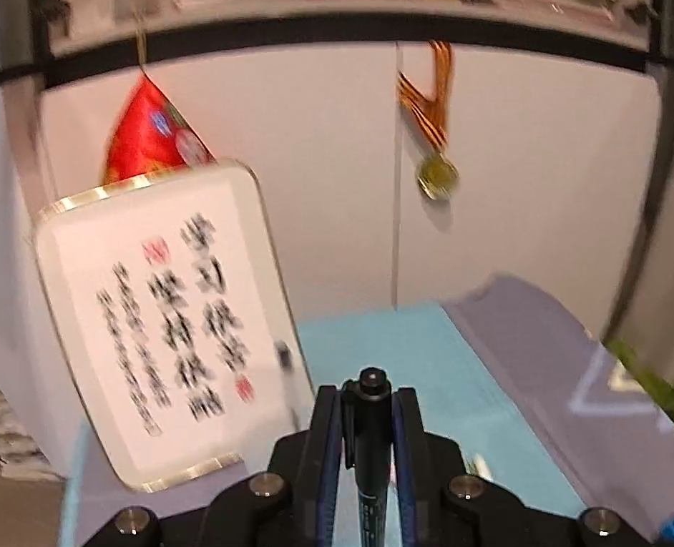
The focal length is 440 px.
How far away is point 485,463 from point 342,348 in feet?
0.67

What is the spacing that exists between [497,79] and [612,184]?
332 millimetres

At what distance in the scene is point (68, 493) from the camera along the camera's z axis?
0.31 meters

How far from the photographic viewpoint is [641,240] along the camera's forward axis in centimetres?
80.2

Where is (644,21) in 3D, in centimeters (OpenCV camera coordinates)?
(56.8, -49.3, 57.8)

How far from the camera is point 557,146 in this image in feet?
2.16

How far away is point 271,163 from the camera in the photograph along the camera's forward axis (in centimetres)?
60.4

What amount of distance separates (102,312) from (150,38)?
1.350ft

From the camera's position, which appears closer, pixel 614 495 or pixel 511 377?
pixel 614 495

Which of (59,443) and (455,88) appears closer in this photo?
(455,88)

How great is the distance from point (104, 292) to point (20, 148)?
1.202 ft

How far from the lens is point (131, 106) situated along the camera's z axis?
48.0cm

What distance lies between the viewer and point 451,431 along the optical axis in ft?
1.21

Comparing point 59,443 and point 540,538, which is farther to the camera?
point 59,443

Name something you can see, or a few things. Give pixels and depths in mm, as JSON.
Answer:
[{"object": "black marker", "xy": [373, 467], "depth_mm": 118}]

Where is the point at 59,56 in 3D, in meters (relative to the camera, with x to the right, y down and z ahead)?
(-0.406, -0.313, 0.483)

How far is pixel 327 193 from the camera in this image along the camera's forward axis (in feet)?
2.11

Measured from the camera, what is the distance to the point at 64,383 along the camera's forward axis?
65.7cm
